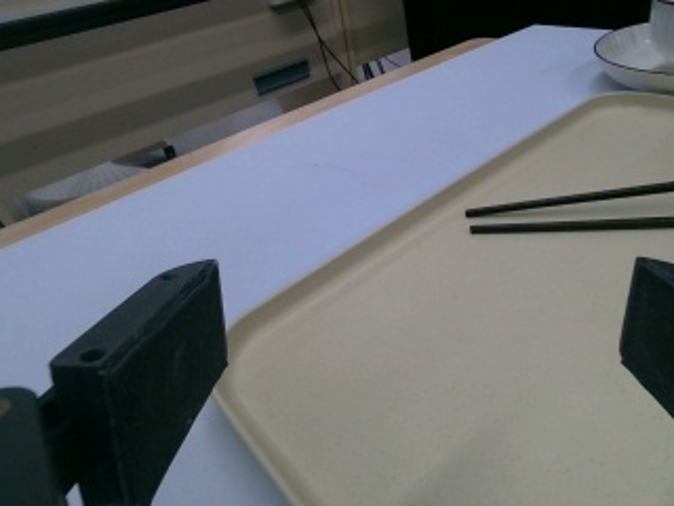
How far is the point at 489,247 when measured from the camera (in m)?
0.244

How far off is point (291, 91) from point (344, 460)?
1.502m

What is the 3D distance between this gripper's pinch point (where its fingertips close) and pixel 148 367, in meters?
0.063

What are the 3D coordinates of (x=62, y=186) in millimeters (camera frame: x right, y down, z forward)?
(-828, -201, 1447)

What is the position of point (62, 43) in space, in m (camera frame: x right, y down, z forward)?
(-0.662, -0.507, 1.155)

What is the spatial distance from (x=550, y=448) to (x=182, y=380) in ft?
0.430

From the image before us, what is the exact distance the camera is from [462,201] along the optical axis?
11.17 inches

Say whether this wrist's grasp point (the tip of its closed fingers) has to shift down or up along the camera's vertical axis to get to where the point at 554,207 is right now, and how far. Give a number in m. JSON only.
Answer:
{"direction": "up", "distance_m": 0.034}

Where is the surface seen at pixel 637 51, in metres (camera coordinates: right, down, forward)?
(0.276, -0.185, 0.397)

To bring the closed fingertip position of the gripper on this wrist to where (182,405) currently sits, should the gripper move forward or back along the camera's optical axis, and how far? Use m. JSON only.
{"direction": "back", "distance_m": 0.031}

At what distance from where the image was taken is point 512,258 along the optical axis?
9.19 inches

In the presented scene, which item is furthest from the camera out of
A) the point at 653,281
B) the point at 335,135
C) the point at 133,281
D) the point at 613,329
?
the point at 335,135

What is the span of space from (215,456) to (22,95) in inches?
50.80

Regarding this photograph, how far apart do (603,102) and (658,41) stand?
0.064 metres

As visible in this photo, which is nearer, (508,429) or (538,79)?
(508,429)

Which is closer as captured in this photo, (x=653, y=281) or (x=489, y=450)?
(x=653, y=281)

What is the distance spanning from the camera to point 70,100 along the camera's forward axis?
47.79 inches

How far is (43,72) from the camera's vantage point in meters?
1.161

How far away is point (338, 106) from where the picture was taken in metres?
0.478

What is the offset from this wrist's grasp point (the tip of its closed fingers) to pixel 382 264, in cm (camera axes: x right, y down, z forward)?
(0.7, -0.1, 13.9)

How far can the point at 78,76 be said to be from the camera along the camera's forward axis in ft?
3.939

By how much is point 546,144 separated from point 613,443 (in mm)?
234

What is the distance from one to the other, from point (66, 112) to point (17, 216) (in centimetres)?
30.0

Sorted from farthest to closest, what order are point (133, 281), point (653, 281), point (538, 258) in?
1. point (133, 281)
2. point (538, 258)
3. point (653, 281)

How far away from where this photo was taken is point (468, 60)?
53.4 cm

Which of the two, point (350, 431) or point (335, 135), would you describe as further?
point (335, 135)

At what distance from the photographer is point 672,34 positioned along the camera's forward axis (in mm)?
329
